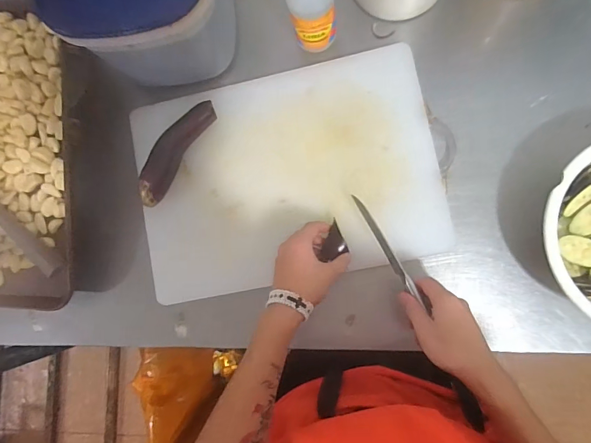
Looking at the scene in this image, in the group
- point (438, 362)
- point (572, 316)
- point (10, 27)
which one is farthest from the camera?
point (10, 27)

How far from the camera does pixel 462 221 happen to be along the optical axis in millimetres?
551

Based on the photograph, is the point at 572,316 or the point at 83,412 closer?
the point at 572,316

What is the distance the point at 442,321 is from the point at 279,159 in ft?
1.00

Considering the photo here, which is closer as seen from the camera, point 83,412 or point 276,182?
point 276,182

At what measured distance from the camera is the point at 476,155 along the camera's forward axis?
57.2 cm

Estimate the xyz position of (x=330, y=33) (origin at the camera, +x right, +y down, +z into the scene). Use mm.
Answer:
(51, -275, 566)

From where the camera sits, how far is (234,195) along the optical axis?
575 millimetres

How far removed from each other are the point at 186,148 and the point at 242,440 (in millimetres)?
393

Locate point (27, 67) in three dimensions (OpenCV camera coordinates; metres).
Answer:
(-0.392, -0.225, 0.567)

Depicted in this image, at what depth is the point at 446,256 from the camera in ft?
1.79

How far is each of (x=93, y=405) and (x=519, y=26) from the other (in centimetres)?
170.5

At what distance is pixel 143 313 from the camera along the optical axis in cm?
57.3

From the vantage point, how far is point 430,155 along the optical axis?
549mm

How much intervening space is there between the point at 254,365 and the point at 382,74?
427 mm

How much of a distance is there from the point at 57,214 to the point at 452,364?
0.56m

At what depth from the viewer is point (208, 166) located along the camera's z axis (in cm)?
57.8

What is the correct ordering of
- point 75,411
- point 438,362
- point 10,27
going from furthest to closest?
point 75,411 > point 10,27 > point 438,362

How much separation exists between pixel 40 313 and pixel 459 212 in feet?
2.12

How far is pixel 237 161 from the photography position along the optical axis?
573mm

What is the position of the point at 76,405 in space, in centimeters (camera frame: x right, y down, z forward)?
(-81.0, 68.1, 143.3)

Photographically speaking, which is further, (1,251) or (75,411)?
(75,411)

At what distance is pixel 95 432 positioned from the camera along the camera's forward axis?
56.69 inches
